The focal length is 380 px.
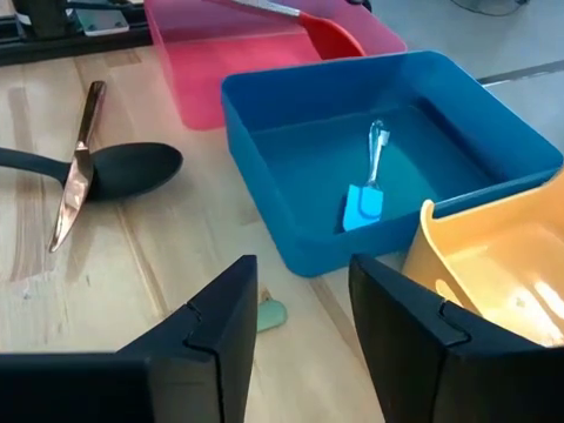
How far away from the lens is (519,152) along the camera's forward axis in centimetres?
35.3

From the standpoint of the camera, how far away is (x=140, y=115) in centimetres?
38.8

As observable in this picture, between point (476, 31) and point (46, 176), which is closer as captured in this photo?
point (46, 176)

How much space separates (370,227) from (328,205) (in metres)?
0.09

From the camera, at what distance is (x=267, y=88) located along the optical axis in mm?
357

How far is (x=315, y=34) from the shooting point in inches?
19.52

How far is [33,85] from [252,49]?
0.840ft

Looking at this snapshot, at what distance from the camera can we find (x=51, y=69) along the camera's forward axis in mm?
418

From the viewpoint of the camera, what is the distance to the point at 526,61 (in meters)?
2.35

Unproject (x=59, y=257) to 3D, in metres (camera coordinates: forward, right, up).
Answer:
(0.279, -0.165, -0.034)

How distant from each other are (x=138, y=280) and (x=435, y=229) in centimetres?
21.9

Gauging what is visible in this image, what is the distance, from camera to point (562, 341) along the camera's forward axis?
288mm

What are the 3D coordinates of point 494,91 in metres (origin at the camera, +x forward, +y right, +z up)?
(2.094, 1.157, 0.658)

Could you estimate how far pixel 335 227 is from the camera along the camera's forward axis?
0.33 meters

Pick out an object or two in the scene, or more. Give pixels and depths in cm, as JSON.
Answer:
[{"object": "red spoon bowl", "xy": [334, 38], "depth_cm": 47.2}, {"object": "copper knife", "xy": [76, 165], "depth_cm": 31.1}]

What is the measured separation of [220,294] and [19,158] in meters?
0.31

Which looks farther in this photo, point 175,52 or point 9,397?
point 175,52

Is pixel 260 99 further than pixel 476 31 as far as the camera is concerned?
No
